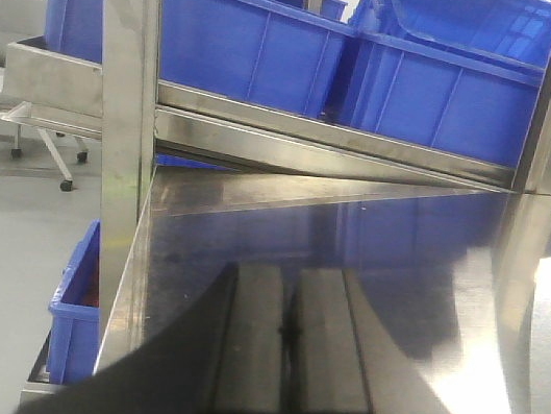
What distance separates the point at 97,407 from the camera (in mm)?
65

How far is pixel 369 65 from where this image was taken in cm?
76.5

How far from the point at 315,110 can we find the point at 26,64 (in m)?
0.43

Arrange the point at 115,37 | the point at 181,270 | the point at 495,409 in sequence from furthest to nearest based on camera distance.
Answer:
the point at 115,37 > the point at 181,270 > the point at 495,409

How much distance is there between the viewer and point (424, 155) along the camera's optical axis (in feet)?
2.55

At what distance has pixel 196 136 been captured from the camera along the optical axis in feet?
2.22

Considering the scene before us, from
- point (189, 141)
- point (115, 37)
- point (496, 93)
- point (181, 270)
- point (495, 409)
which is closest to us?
point (495, 409)

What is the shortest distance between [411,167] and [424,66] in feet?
0.49

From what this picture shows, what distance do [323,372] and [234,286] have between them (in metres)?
0.03

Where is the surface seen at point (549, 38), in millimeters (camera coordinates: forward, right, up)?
(998, 539, 333)

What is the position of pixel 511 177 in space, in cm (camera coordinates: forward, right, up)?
(80.9, 37.2, 4.6)

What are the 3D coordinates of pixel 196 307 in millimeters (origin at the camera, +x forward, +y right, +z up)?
(99, -15, -19)

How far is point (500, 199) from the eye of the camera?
749 millimetres

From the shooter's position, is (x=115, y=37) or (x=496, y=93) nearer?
(x=115, y=37)

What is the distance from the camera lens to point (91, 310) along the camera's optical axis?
0.98 m

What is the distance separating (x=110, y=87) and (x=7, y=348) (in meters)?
1.11

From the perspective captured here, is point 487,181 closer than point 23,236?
Yes

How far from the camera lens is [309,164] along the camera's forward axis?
72.4 cm

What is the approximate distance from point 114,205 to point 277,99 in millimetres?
312

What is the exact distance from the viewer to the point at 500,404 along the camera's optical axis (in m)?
0.32

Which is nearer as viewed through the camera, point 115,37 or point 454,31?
point 115,37

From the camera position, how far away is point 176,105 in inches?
27.17

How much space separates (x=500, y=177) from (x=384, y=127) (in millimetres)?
202
